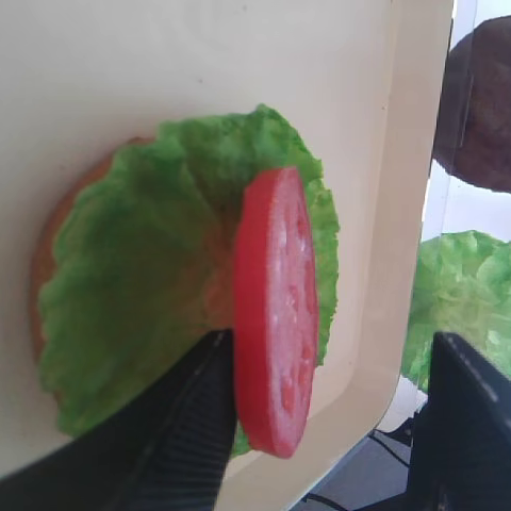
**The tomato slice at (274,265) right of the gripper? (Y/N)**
N

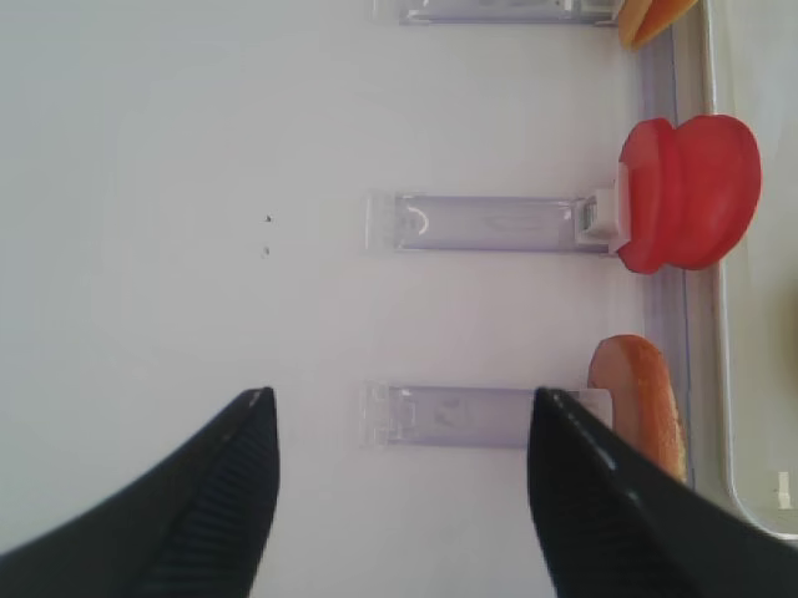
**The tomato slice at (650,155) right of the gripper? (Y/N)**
Y

